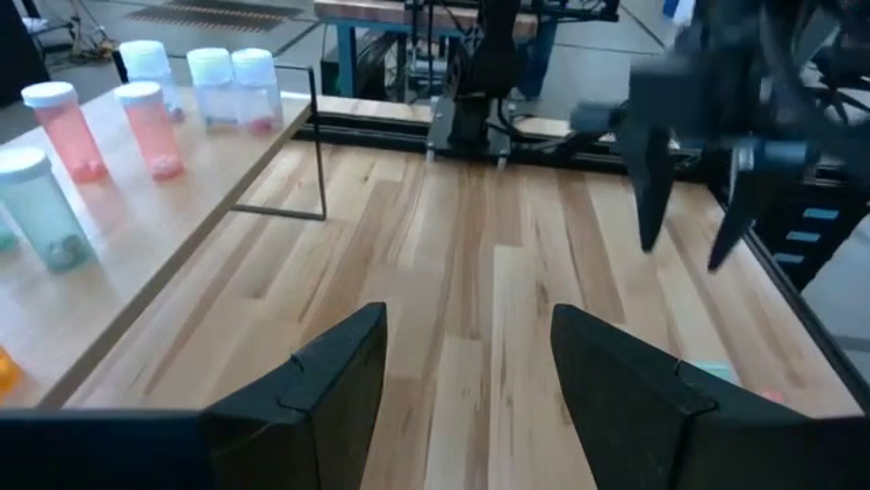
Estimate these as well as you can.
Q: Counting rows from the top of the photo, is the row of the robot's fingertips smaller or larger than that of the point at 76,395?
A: Smaller.
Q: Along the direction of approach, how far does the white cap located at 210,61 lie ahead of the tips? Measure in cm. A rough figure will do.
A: About 28 centimeters.
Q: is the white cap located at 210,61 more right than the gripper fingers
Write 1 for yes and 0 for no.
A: 0
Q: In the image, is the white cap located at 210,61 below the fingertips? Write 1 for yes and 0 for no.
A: 0.
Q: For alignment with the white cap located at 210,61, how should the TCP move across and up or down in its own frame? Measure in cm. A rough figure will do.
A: 19 centimeters to the left, 8 centimeters up.
